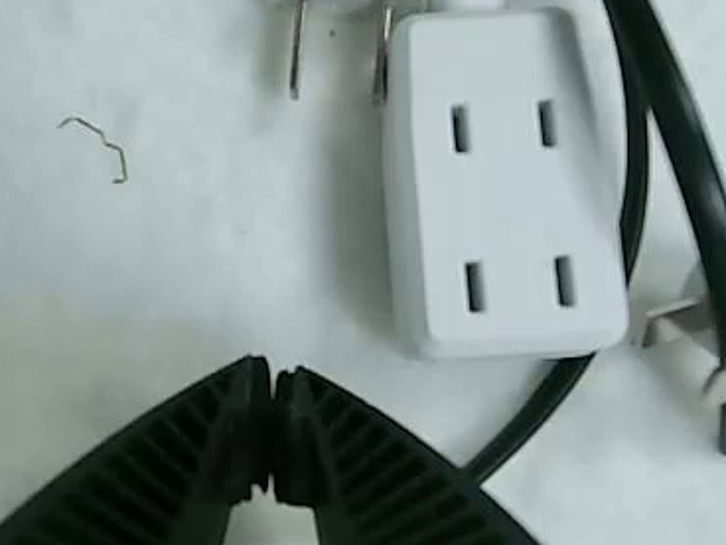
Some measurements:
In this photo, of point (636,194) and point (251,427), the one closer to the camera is point (251,427).
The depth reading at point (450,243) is 13 centimeters.
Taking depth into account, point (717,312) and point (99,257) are 9 centimeters apart.
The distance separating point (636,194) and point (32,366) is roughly 10 centimeters.
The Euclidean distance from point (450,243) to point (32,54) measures 7 centimeters.
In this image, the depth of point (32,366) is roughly 14 centimeters.
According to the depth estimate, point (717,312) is 13 centimeters from the camera.
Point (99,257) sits 14 centimeters from the camera.
